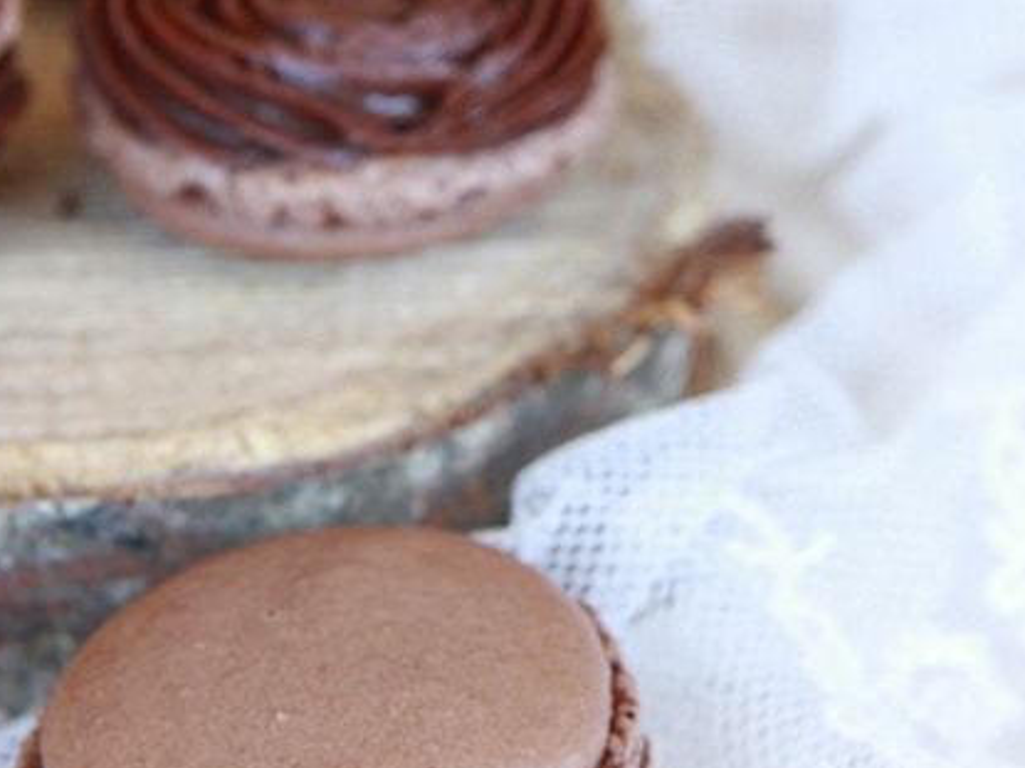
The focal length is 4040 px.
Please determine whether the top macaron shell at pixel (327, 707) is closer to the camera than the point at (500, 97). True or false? True
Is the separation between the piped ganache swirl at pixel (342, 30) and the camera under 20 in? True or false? True
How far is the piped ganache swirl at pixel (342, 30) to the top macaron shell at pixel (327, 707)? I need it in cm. Roughly 6.7 cm in a straight line.
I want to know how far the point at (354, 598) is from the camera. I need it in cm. Looks like 30.5 cm.
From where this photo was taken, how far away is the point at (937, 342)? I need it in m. Roughly 0.363 m from the viewpoint.
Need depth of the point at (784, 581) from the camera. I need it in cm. 33.4 cm or so.
